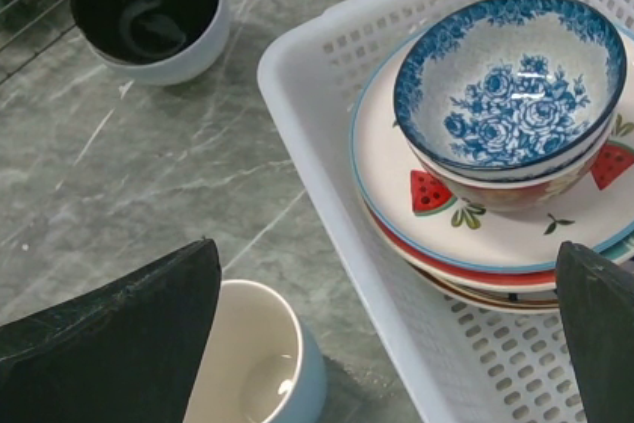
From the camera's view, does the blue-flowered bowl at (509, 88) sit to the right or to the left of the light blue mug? right
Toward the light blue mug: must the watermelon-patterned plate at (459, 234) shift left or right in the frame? left
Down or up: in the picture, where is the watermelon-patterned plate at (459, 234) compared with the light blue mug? up
